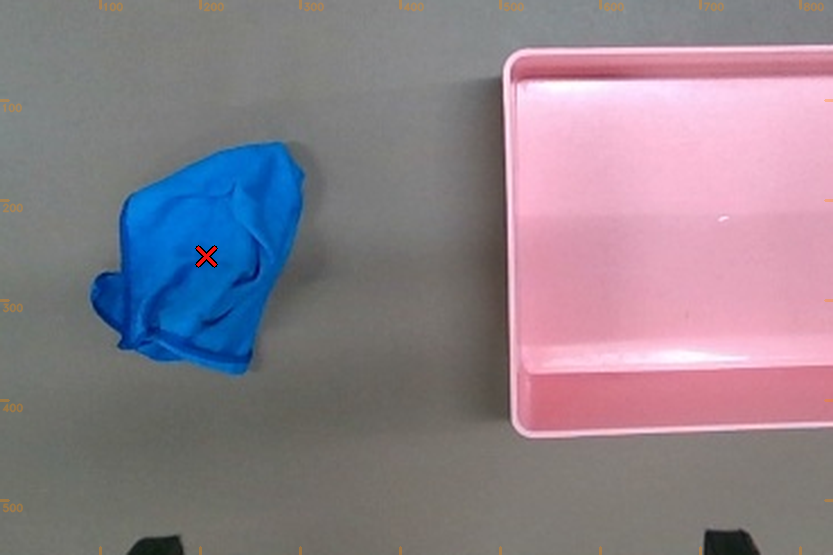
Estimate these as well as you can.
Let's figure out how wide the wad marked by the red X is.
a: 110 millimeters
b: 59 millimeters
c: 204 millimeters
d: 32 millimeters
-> a
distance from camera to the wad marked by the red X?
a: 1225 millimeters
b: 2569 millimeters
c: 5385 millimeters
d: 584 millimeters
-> d
